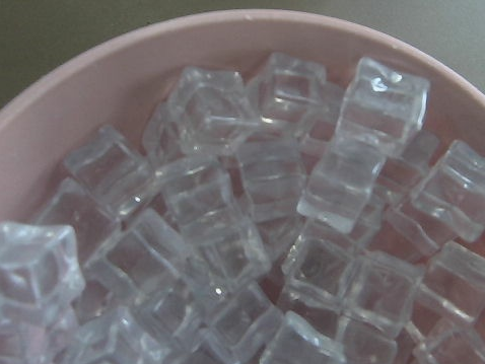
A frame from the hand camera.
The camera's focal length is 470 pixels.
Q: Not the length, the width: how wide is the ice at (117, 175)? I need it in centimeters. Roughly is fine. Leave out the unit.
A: 3
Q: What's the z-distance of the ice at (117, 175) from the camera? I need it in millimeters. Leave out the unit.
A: 155
